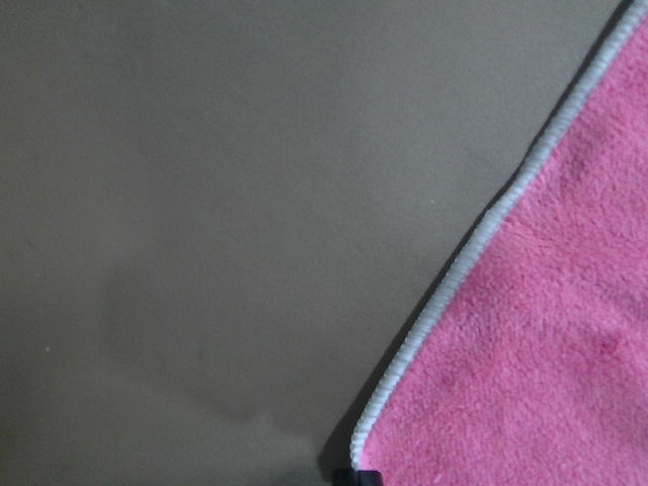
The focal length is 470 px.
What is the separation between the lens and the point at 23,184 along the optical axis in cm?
16.1

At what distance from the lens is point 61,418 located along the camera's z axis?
0.164m

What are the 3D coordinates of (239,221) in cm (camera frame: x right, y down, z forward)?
(-3.0, -0.9, 16.4)

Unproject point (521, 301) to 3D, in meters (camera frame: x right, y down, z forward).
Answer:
(0.068, 0.019, 0.161)

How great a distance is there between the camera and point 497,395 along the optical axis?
0.163 m

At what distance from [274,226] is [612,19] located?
0.457 ft

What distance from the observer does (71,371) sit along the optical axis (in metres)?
0.164

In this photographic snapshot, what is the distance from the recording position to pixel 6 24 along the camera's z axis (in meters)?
0.160

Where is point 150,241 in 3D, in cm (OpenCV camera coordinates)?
(-6.0, -0.2, 16.3)

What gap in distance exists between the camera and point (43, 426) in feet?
0.539

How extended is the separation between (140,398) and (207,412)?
0.078ft

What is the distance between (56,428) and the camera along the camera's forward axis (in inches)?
6.47

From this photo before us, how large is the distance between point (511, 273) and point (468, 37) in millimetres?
83

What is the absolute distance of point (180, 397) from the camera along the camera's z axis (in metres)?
0.165

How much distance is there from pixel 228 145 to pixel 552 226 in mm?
116

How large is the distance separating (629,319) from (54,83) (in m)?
0.214

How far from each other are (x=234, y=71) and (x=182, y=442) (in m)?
0.131

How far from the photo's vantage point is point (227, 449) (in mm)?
167
